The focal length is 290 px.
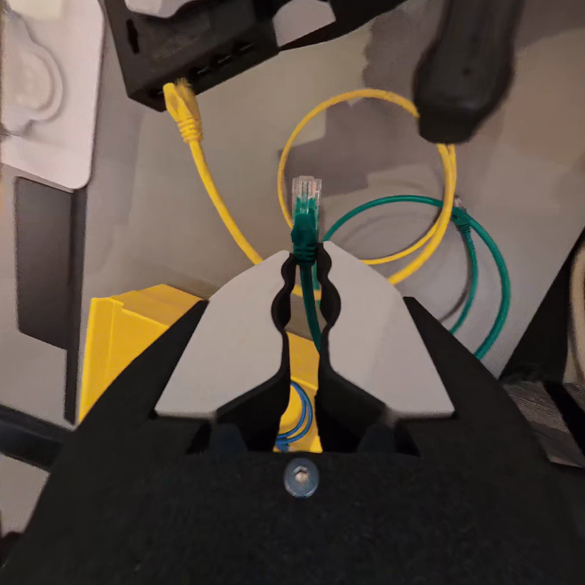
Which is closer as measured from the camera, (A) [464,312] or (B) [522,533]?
(B) [522,533]

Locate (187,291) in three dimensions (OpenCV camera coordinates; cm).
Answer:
(-14.4, -0.4, 41.6)

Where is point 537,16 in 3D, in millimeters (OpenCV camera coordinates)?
(220, -248, 235)

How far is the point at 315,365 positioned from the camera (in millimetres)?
334

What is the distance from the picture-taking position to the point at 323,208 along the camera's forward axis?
33.5cm

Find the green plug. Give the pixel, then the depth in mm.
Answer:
(306,204), 136 mm

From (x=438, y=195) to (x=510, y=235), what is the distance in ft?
0.284

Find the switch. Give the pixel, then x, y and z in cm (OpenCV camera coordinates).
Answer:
(191, 47), at (-4.9, -11.9, 13.6)

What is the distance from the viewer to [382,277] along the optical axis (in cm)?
10.2

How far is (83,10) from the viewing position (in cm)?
32.4

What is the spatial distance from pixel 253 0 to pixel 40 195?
1.470 ft

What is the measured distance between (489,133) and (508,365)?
308mm

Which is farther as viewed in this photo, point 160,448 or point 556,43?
point 556,43

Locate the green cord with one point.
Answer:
(505, 278)

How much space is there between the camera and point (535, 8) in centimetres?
23.3

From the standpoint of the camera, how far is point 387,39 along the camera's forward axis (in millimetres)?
268

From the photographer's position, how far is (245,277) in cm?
10.6

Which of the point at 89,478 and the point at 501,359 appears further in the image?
the point at 501,359

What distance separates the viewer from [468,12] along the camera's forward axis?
3.44 inches

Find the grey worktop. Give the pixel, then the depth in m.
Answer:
(153, 210), 0.388 m

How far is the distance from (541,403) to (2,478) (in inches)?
60.12
